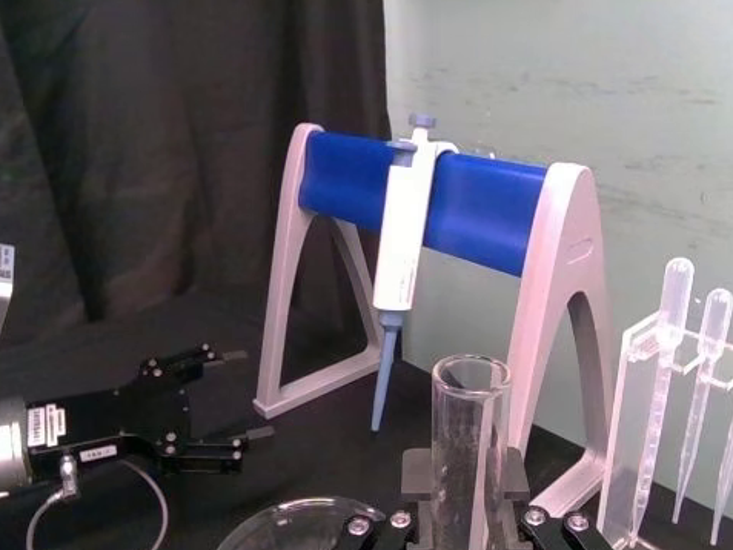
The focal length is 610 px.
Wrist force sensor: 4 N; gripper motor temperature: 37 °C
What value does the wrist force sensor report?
The wrist force sensor reports 4 N.

Does the spot at pixel <432, 88> fall at a range of less than 680 millimetres from the camera? Reply YES or NO.
NO

Can you tell how far the tube located at <463, 430> is from the camera, in millimeters? A rough figure will do.
approximately 135 millimetres

How far from the camera would you say the spot at pixel <292, 3> is, in millimeters? A rough figure will do.
approximately 837 millimetres

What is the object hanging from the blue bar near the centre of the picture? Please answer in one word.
Pipette

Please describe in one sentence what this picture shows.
The picture shows a laboratory workspace with a pipette hanging on a blue and white stand, a clear glass tube held by a gripper in the foreground, a second black gripper on the left, and plastic droppers in a rack on the right.

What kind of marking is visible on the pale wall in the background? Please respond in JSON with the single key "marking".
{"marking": "grey smudges"}

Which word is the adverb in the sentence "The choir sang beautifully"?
The word "beautifully"

The spot at pixel <603, 135> — depth, in millimeters? A rough figure will do.
approximately 735 millimetres

